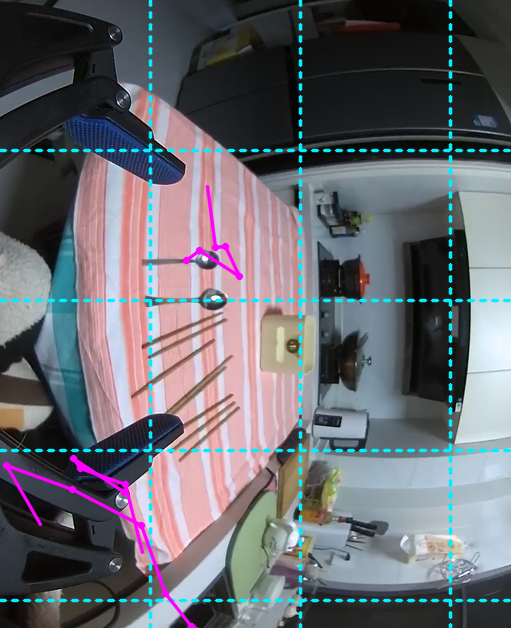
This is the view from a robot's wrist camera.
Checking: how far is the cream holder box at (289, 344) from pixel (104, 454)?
The cream holder box at (289, 344) and pixel (104, 454) sit about 26.3 inches from each other.

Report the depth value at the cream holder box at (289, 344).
The cream holder box at (289, 344) appears at a camera distance of 28.7 inches.

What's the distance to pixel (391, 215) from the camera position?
From where the picture was taken, pixel (391, 215) is about 57.2 inches away.

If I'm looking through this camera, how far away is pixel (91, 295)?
In camera coordinates, pixel (91, 295) has a depth of 11.7 inches.

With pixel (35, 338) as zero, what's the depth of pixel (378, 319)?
Pixel (378, 319) is more remote from the camera than pixel (35, 338) by 48.1 inches.

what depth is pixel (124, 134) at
Relative to the camera, pixel (124, 134) sits at a depth of 2.6 inches.

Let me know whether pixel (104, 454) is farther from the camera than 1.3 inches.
Yes

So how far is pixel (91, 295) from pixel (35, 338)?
The 3D distance between pixel (91, 295) and pixel (35, 338) comes to 5.3 inches.

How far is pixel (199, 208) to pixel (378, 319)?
A straight line from pixel (199, 208) to pixel (378, 319) would be 53.4 inches long.

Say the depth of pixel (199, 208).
The camera's distance to pixel (199, 208) comes out to 19.4 inches.

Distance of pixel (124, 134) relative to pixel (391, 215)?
The actual distance between pixel (391, 215) and pixel (124, 134) is close to 68.0 inches.

